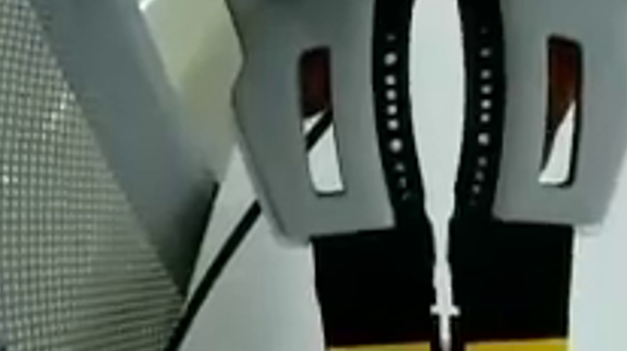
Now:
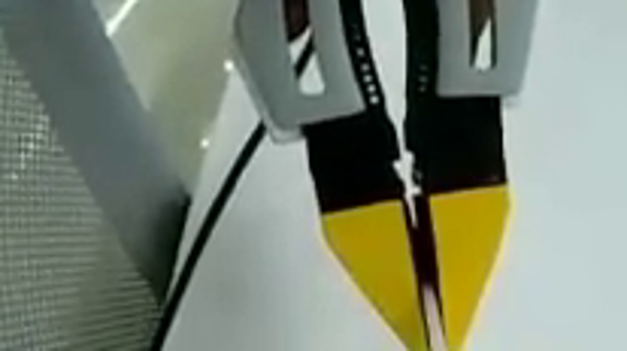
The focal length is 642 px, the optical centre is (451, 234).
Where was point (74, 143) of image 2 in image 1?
[100, 121]
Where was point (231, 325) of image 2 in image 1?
[249, 318]
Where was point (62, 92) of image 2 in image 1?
[91, 67]
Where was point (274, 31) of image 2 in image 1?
moved
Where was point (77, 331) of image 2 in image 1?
[90, 314]
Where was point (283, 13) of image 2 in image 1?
moved
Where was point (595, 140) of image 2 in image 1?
out of view
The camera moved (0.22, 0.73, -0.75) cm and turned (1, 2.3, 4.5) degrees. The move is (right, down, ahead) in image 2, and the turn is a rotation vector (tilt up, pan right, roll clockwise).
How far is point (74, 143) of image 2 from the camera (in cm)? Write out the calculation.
In image 1: (100, 121)
Lens distortion: too large to triangulate
Depth ≈ 23.9 cm
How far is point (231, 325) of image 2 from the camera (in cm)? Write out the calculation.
In image 1: (249, 318)
Lens distortion: too large to triangulate
Depth ≈ 24.7 cm
